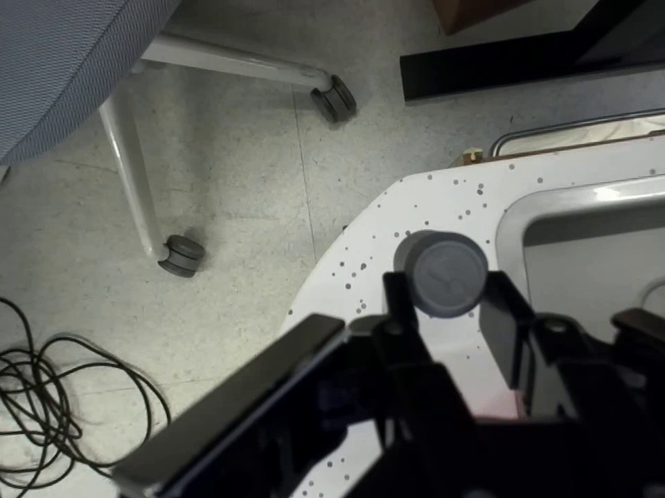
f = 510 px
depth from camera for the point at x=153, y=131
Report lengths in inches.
That's 35.9 in.
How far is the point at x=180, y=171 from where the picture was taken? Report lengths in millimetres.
Maybe 907 mm.
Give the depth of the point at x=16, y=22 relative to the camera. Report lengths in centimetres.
About 42.8 cm.
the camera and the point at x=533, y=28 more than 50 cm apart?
yes
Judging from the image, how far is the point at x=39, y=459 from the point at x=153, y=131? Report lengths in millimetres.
It's about 633 mm.
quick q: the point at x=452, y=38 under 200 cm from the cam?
yes
